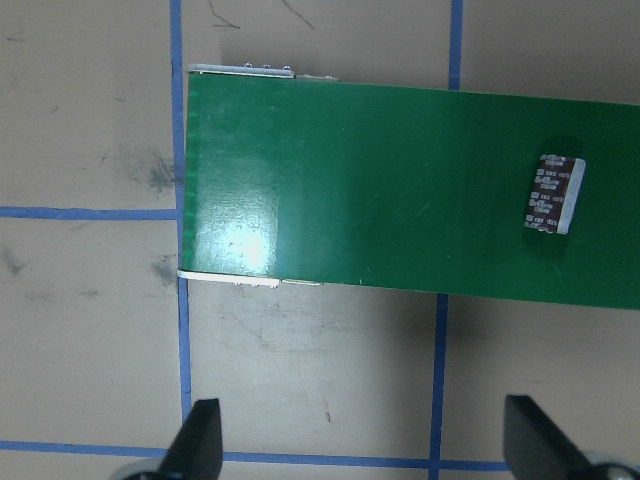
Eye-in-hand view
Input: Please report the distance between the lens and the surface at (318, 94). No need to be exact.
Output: Somewhere near 34 centimetres.
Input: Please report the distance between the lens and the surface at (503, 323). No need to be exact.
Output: Somewhere near 43 centimetres.
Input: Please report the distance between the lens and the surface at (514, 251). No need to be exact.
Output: Somewhere near 35 centimetres.
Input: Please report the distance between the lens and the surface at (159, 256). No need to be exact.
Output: Somewhere near 43 centimetres.
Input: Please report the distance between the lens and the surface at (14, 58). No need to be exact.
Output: Somewhere near 41 centimetres.
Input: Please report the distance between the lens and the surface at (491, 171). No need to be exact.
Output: Somewhere near 34 centimetres.
